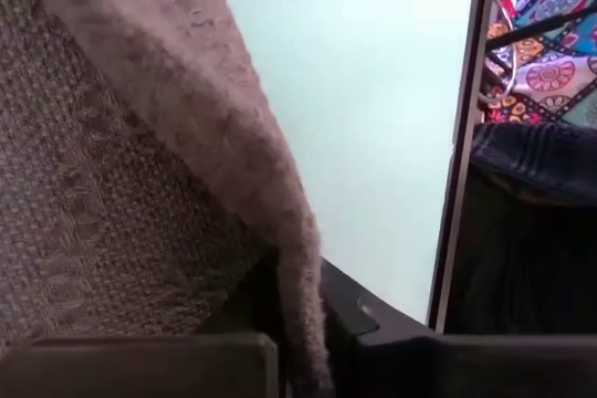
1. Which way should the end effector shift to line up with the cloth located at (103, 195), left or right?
left
